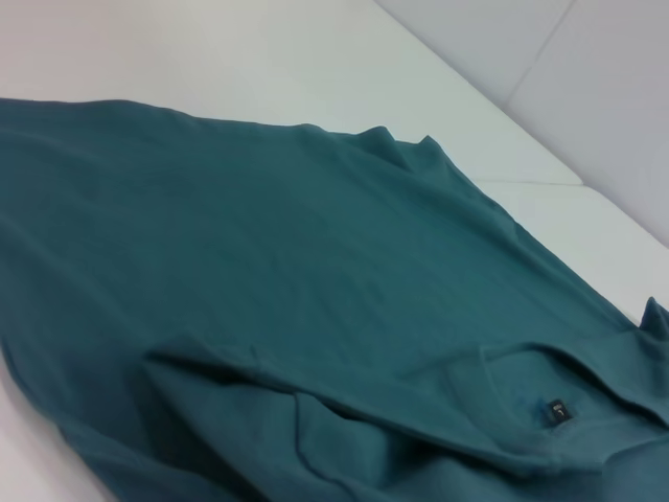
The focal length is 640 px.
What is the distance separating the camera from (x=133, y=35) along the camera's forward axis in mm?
581

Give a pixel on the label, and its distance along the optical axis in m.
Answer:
(557, 410), 0.420 m

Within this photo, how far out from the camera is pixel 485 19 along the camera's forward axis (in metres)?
1.03

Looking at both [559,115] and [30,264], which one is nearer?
[30,264]

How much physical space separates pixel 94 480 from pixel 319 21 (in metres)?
0.79

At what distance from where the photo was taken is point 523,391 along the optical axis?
16.56 inches

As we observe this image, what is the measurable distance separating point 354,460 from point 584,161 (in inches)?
29.84

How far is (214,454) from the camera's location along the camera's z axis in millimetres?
271

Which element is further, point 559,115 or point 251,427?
point 559,115

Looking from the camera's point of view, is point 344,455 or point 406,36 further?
point 406,36

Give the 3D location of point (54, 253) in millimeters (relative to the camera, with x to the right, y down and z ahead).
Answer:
(-138, -1, 324)

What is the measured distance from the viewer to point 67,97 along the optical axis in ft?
1.47

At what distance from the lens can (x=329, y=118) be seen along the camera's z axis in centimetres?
64.8

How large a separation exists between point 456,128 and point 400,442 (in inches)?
22.64

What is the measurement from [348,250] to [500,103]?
0.67 m

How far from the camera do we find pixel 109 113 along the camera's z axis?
0.45 m

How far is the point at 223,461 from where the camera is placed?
270 millimetres

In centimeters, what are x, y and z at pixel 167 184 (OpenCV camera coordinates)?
(-10.5, -4.7, 41.9)
